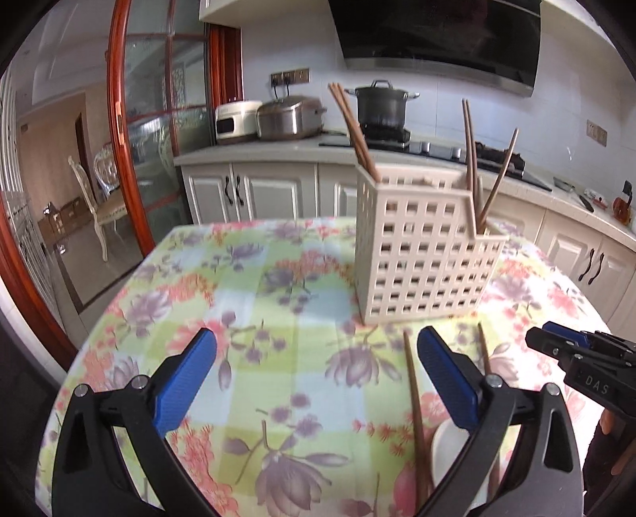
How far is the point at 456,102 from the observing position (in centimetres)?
83.8

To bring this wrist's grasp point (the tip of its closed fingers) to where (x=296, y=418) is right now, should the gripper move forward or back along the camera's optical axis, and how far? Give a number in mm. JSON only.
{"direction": "forward", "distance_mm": 37}

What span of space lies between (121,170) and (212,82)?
79.4 cm

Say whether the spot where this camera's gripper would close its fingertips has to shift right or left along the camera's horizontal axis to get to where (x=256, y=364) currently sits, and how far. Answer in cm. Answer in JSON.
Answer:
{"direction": "left", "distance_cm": 5.6}

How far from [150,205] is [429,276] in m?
1.39

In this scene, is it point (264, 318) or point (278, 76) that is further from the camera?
point (278, 76)

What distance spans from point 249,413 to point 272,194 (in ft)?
2.68

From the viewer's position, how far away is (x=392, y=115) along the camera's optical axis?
0.75 metres

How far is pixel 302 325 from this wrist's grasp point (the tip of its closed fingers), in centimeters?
12.8

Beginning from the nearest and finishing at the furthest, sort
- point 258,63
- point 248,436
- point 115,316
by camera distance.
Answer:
point 248,436 < point 115,316 < point 258,63

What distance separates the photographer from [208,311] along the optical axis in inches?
10.68

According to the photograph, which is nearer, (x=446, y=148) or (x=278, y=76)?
(x=446, y=148)

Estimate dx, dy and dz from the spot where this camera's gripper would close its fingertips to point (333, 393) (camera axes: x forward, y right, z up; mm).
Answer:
(56, 15, -77)

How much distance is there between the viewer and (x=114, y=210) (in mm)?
1658

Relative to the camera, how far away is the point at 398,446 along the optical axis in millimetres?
141

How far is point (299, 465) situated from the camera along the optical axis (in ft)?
0.44

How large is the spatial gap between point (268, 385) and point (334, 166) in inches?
26.54

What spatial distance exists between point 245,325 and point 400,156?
1.950 feet

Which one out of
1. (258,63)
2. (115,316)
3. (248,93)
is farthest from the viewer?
(248,93)

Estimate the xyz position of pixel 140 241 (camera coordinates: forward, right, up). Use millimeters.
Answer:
(1053, -936, 105)

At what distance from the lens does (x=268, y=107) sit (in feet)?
2.98

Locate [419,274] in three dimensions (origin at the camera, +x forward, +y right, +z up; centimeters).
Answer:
(21.0, 9.3, -1.2)

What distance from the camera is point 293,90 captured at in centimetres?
115.0

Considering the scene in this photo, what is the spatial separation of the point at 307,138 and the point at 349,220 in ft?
2.27

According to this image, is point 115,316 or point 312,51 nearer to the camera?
point 115,316

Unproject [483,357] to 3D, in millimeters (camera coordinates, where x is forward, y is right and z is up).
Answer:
(198, 174, -99)

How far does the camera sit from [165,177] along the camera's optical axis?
1144 millimetres
